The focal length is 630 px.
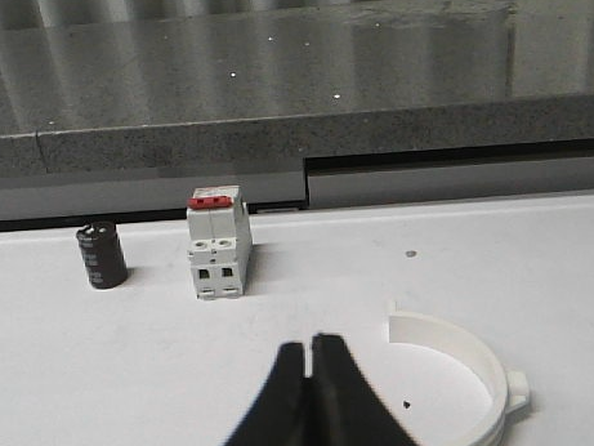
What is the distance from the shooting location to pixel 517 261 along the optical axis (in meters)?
0.49

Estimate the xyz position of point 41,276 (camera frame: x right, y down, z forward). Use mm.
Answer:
(-213, 45, 537)

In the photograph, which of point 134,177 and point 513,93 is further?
point 134,177

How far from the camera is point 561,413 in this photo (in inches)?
13.71

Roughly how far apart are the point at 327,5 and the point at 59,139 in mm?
625

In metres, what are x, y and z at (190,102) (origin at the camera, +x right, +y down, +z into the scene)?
(-0.102, -0.115, 0.603)

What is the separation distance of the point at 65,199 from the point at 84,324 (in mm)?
181

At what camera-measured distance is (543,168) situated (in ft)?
1.87

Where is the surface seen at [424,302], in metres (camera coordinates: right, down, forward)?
(0.091, 0.056, 0.451)

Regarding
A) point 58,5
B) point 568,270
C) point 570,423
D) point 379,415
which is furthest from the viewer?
point 58,5

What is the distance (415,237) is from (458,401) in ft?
0.63

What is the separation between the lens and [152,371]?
41.3 cm

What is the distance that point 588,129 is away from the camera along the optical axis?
53.5cm

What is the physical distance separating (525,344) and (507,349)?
0.041 feet

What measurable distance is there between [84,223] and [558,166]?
17.48 inches

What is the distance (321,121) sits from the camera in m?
0.54

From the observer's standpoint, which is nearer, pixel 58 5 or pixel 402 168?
pixel 402 168

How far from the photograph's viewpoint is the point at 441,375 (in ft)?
1.26

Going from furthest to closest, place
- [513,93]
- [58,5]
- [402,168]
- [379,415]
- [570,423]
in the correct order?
1. [58,5]
2. [402,168]
3. [513,93]
4. [570,423]
5. [379,415]

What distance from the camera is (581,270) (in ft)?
1.53

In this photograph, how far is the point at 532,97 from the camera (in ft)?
1.74

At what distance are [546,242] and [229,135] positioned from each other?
0.28m

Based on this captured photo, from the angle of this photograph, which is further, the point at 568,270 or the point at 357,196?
the point at 357,196
